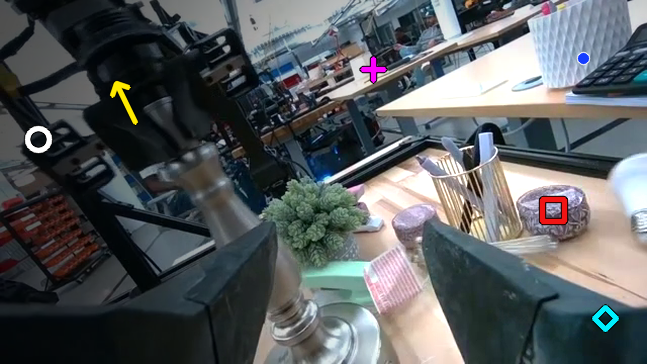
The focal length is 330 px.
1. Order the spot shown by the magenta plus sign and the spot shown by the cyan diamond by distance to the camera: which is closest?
It's the spot shown by the cyan diamond.
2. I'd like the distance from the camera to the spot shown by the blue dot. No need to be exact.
Its depth is about 47 cm.
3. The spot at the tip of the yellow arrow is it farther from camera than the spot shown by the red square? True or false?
False
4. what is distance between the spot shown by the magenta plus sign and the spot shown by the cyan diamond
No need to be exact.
280 cm or so.
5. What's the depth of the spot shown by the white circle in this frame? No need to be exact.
Estimated at 25 cm.
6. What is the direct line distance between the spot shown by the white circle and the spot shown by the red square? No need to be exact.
I get 45 cm.
